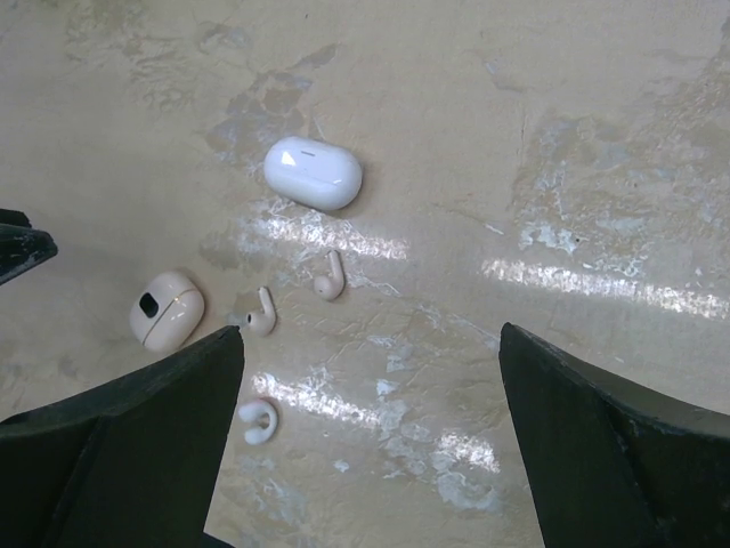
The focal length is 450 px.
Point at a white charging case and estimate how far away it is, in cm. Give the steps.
Pixel: (317, 174)
Opposite edges: (304, 203), (321, 143)
Size in pixels = √((321 - 304)² + (203 - 143)²) = 62 px
Actual size ≈ 3.8 cm
Distance from the camera = focal length × actual size / size in pixels = 450 × 3.8 / 62 = 27.6 cm
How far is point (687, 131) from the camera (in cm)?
23.0
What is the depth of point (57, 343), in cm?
35.4
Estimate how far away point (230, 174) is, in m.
0.32
